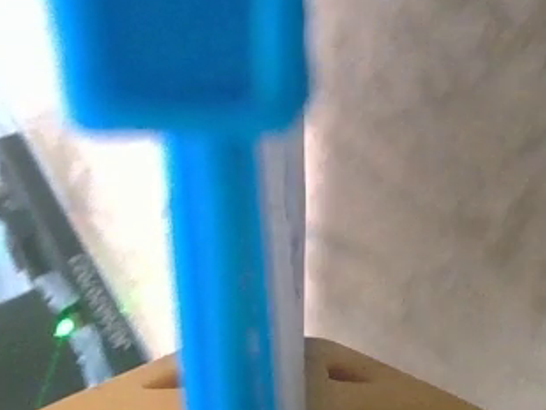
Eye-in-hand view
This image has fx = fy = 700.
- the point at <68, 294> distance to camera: 11.0 inches
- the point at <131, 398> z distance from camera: 3.1 inches
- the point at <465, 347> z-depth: 4.4 inches
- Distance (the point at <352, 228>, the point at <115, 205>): 5.0 inches
